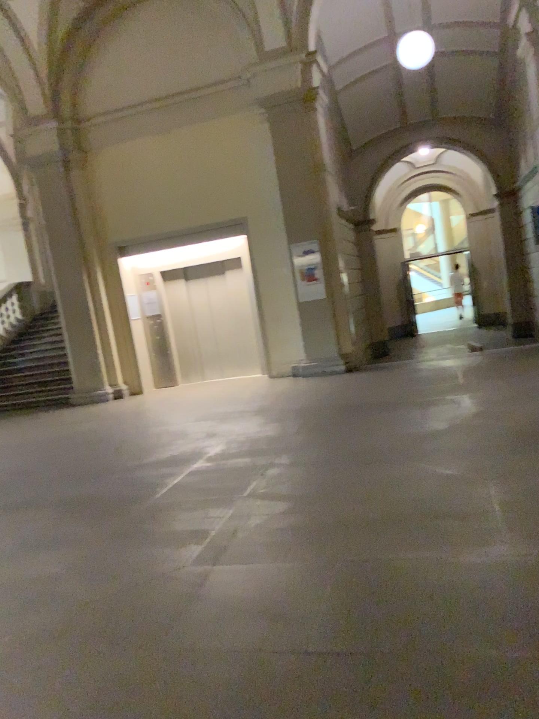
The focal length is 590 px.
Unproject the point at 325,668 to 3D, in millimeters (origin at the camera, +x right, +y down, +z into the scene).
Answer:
(193, 1091, 2088)

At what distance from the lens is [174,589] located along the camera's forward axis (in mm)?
2846

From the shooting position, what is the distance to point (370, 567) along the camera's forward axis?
108 inches

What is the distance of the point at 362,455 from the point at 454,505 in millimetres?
1316

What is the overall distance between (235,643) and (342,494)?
5.30ft

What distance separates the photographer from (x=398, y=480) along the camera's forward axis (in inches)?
153

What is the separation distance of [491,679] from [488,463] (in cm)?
215

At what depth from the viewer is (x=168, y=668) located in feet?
7.32

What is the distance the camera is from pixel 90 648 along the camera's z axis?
8.03 feet

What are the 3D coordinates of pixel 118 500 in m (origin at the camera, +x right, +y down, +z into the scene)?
(-1.13, 1.05, 4.40)

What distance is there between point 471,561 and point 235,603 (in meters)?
1.07

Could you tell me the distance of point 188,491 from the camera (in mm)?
4371

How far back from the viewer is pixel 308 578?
2.74m

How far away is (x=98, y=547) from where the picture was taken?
3.53 metres

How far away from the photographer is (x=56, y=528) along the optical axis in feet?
13.1

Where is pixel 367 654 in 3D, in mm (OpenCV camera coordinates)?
(348, 1061, 2127)
